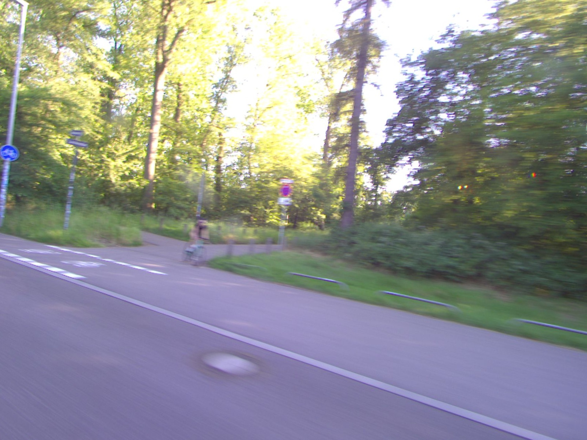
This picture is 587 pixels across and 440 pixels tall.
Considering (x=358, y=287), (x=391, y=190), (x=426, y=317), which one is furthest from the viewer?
(x=391, y=190)

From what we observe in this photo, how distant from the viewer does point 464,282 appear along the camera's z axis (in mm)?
12918

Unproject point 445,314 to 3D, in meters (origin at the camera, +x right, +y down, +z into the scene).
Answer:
(3.53, 2.12, 8.56)

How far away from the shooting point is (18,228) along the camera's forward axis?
13.4m

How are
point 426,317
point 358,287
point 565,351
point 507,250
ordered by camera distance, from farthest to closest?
point 507,250, point 358,287, point 426,317, point 565,351

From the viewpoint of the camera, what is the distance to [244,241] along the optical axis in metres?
21.7

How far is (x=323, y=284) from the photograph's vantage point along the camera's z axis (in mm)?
10361

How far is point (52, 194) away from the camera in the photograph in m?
15.5

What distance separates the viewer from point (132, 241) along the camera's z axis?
47.8ft

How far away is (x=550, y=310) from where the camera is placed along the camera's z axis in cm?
1069

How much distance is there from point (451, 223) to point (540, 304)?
16.9 feet

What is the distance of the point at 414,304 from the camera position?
961cm

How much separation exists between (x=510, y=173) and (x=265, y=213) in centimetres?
2488

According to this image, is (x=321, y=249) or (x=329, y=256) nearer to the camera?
(x=329, y=256)

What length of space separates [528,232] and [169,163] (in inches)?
929

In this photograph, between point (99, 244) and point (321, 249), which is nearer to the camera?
point (99, 244)

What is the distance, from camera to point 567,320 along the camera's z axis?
391 inches

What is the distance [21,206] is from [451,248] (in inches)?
724

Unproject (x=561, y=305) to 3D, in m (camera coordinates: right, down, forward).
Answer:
(8.00, 2.47, 11.16)

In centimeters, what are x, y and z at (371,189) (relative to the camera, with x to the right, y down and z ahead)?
(485, -182, 2282)

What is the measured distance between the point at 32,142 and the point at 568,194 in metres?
20.8

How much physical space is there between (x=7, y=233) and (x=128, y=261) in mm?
6387

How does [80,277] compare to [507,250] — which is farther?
[507,250]
